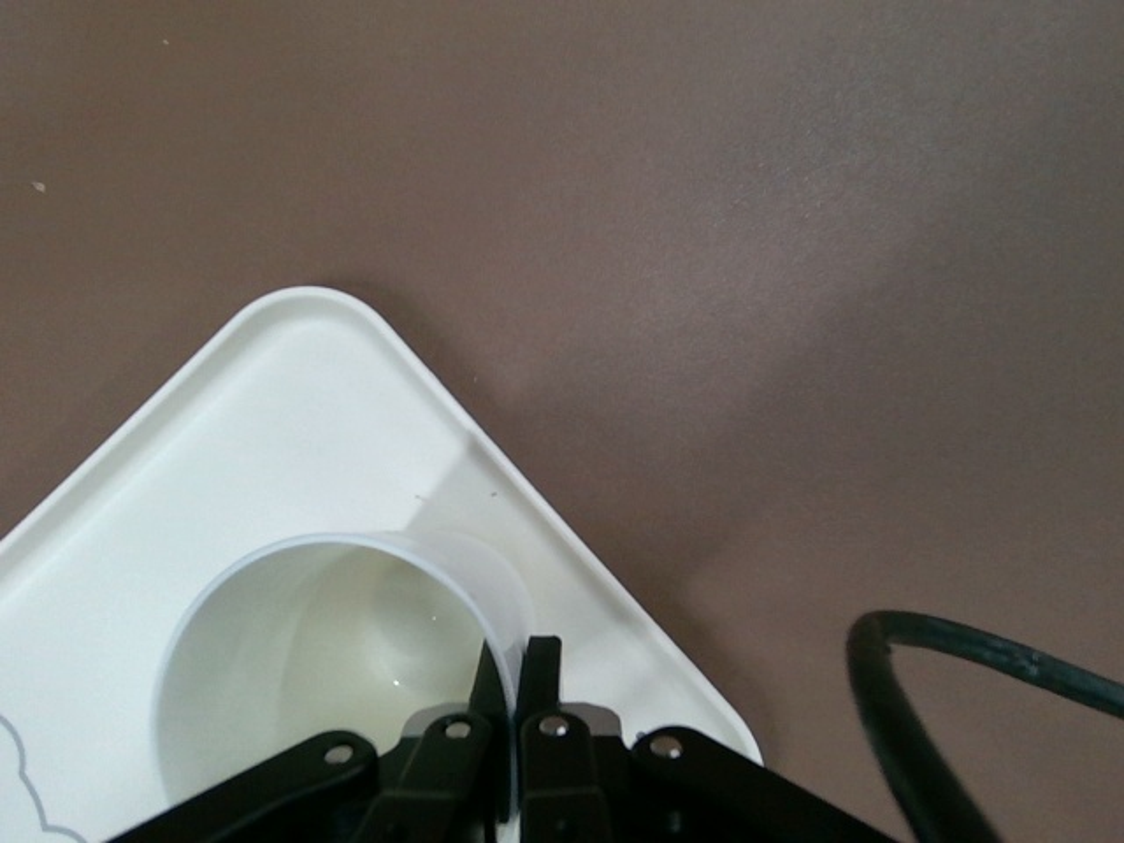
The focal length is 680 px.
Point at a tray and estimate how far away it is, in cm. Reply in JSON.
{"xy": [306, 422], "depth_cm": 21.4}
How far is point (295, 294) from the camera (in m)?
0.207
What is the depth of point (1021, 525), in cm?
20.2
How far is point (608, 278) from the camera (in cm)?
21.3
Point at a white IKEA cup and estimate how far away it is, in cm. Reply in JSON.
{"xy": [329, 631], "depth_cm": 19.4}
